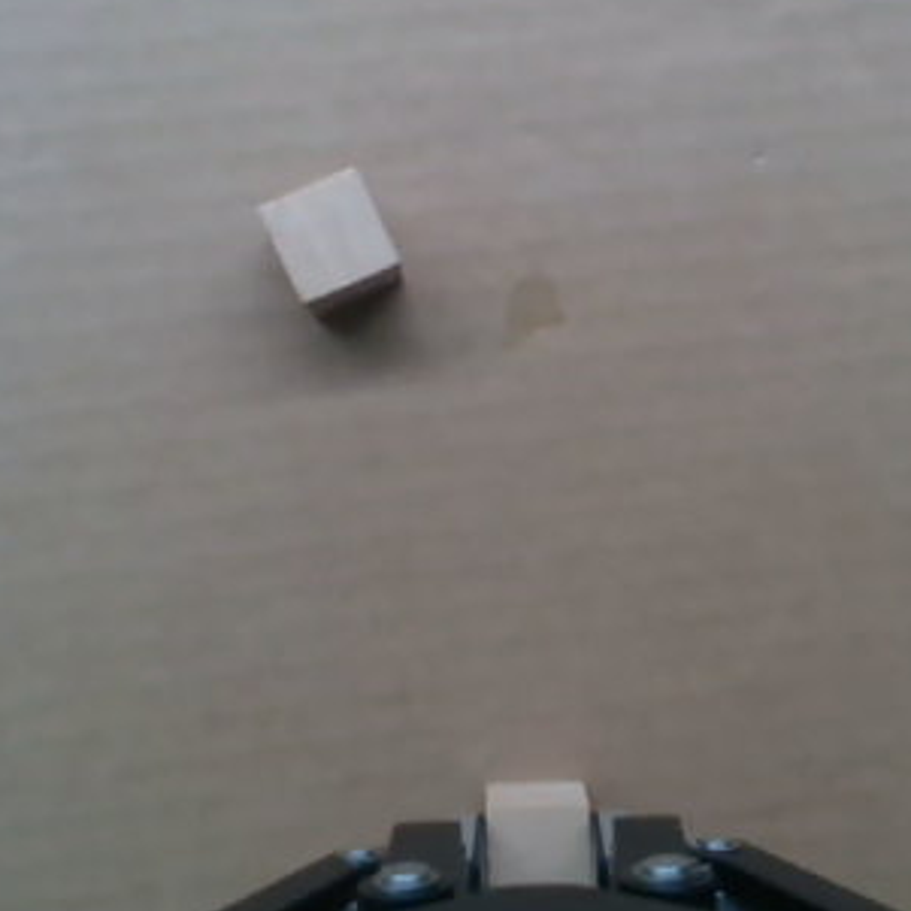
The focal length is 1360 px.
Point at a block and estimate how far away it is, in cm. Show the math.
Position in the image: (325, 222)
Edges: (307, 185), (358, 301)
Span in pixels = √((358 - 307)² + (301 - 185)²) = 127 px
Actual span ≈ 2.3 cm
Depth = focal length × actual span / span in pixels = 1360 × 2.3 / 127 = 24.6 cm
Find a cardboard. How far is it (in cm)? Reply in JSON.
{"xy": [122, 576], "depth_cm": 26.5}
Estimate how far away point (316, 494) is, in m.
0.268
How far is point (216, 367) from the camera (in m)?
0.266
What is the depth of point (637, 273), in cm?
27.3
